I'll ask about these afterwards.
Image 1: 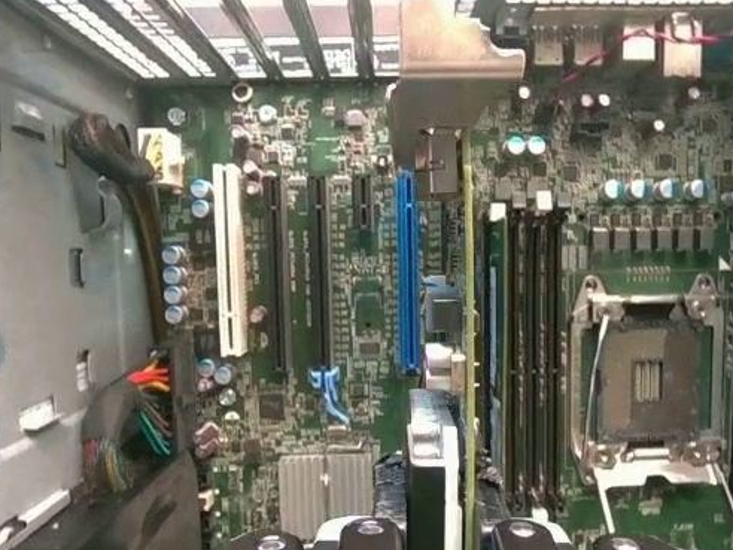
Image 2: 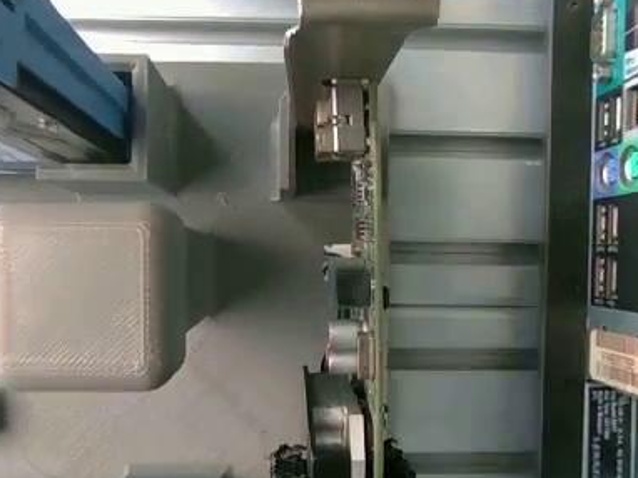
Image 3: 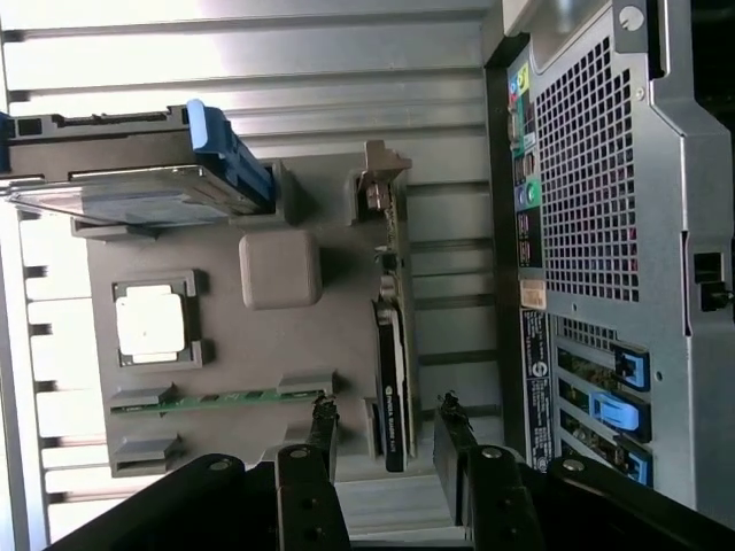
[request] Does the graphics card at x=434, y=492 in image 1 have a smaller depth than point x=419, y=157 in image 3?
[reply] Yes.
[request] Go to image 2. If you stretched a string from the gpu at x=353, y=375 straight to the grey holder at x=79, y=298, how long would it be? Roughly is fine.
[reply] 7 centimetres.
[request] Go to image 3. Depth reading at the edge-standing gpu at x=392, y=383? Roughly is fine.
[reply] 24 centimetres.
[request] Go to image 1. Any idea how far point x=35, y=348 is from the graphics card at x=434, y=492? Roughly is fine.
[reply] 15 centimetres.
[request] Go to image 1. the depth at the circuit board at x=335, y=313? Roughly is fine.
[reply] 28 centimetres.
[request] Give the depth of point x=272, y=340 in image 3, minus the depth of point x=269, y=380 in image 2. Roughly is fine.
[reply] 7 centimetres.
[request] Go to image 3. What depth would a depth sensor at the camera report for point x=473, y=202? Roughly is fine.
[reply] 32 centimetres.
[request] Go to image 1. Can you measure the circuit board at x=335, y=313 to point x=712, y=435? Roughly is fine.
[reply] 20 centimetres.
